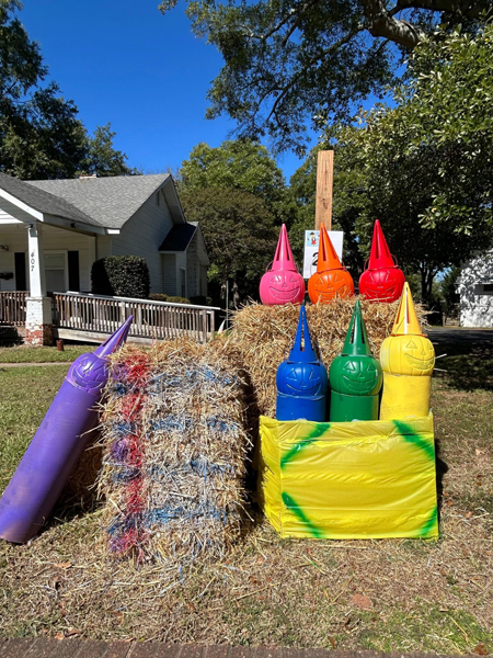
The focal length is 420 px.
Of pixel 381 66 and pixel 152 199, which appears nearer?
pixel 381 66

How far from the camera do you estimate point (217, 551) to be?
2785 millimetres

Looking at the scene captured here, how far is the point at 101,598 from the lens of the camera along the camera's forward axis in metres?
2.49

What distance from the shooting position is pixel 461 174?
238 inches

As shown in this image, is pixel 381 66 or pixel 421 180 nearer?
pixel 421 180

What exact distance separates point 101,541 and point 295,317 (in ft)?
7.85

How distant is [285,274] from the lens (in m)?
4.05

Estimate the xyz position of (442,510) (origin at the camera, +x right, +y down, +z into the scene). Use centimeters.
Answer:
(162, 150, 348)

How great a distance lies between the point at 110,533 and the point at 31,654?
0.75 metres

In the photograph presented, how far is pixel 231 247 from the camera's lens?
977 inches

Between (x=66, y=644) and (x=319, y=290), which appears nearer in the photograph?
(x=66, y=644)

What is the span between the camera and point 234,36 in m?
10.6

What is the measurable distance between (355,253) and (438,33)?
25.1 metres

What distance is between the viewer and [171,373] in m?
2.84

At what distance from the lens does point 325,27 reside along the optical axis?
1056 cm

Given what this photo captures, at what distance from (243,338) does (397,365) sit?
1.39 meters

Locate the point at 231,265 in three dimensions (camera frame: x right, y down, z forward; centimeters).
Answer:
(-92, -392, 2614)

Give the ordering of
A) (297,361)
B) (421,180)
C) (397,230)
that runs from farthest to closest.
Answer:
(397,230)
(421,180)
(297,361)

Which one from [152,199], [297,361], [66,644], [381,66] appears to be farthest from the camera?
[152,199]

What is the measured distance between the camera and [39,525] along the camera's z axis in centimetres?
307

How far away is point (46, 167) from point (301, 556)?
3127 centimetres

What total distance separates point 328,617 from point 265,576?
471 millimetres

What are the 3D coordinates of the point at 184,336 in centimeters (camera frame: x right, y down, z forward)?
(-48, 5, 324)
